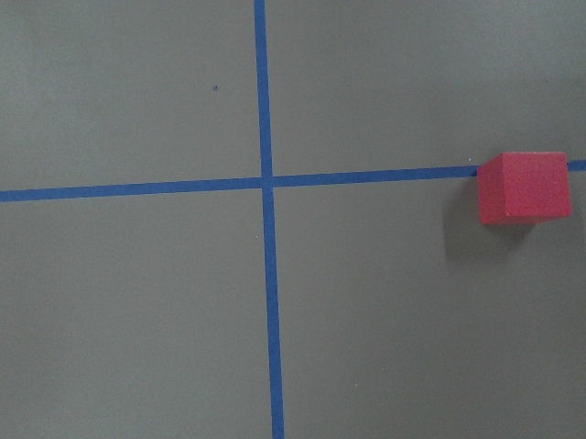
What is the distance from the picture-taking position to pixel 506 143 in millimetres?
383

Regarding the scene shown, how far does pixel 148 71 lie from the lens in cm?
39.8

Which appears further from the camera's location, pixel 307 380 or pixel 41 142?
pixel 41 142

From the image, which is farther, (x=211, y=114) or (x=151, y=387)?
(x=211, y=114)

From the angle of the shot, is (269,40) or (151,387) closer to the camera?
(151,387)

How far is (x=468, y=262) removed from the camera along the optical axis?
1.217 ft

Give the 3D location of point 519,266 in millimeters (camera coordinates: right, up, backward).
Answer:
(197, -39, -370)

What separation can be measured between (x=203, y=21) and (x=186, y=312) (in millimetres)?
271

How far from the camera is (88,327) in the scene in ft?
1.221

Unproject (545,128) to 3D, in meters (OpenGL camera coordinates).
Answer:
(0.228, 0.084, -0.383)

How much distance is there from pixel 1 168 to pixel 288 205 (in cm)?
26.8

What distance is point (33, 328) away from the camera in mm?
373

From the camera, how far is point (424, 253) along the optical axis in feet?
1.223

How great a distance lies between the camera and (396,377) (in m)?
0.361

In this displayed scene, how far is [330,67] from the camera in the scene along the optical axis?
39.4 centimetres

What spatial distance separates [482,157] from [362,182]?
111 mm

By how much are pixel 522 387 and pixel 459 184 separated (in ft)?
0.593

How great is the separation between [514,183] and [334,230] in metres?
0.148

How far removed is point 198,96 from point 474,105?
0.254m

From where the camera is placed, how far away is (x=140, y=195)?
0.385 metres

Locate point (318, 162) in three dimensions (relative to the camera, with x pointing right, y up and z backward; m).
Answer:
(0.023, 0.053, -0.384)
